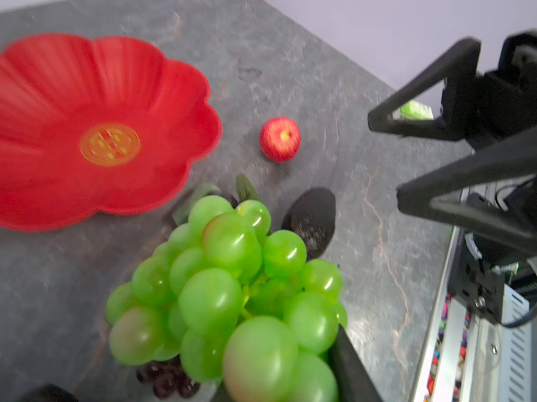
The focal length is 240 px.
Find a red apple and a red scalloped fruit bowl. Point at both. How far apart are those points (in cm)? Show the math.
Red apple: pixel (280, 134), depth ≈ 30.4 cm
Red scalloped fruit bowl: pixel (80, 124), depth ≈ 29.1 cm
Difference across the image ≈ 24.2 cm
Depth difference = 30.4 - 29.1 = 1.3 cm
Distance = sqrt(difference across the image^2 + depth difference^2) = sqrt(24.2^2 + 1.3^2) = 24.2 cm
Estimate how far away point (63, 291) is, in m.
0.212
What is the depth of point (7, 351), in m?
0.186
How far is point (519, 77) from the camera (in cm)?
13.5
